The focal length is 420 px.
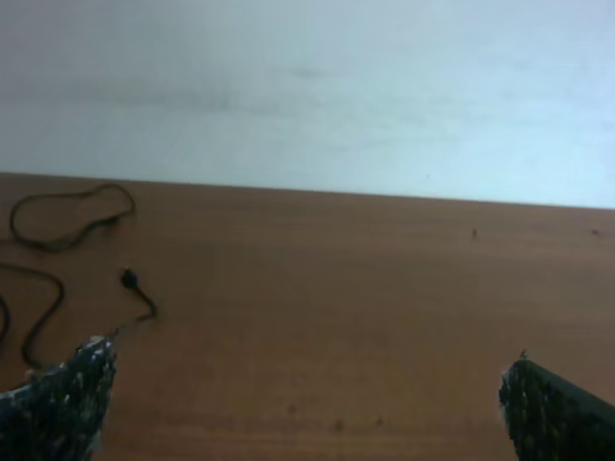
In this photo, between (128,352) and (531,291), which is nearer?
(128,352)

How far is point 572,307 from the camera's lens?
0.426m

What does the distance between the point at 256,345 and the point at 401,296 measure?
161 millimetres

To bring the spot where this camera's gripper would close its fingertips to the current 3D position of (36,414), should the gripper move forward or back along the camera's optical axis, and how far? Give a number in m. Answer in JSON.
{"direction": "back", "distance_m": 0.024}

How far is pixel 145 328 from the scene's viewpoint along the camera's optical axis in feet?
1.267

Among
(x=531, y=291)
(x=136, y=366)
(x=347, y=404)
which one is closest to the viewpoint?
(x=347, y=404)

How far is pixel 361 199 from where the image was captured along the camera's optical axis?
62.0 cm

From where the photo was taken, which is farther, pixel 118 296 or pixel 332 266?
pixel 332 266

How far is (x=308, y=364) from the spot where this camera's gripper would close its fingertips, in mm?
273

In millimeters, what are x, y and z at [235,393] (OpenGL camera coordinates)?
(-57, -129, -329)

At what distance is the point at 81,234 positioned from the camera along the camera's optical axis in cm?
51.4

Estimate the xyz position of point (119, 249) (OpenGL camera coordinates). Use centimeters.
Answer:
(-22.1, -2.2, -49.3)

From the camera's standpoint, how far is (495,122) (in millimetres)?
565

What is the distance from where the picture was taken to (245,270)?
46.4 cm

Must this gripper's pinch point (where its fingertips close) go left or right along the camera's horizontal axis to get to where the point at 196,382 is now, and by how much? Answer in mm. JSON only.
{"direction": "left", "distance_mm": 91}

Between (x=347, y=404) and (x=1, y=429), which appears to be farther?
(x=347, y=404)

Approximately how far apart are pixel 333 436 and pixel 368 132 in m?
0.410

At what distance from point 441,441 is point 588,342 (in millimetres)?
196

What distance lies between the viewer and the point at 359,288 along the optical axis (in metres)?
0.444

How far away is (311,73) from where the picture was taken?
550 millimetres

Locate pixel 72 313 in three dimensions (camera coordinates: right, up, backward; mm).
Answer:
(-225, -79, -399)

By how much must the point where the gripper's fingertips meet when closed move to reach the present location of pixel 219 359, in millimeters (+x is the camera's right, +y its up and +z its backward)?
(-76, -77, -263)

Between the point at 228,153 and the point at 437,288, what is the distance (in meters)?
0.355

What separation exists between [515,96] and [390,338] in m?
0.379

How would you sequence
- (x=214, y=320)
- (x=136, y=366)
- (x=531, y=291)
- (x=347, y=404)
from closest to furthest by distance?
(x=347, y=404) < (x=136, y=366) < (x=214, y=320) < (x=531, y=291)

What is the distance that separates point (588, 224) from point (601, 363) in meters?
0.282

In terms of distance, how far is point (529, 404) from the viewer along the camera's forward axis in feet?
0.287
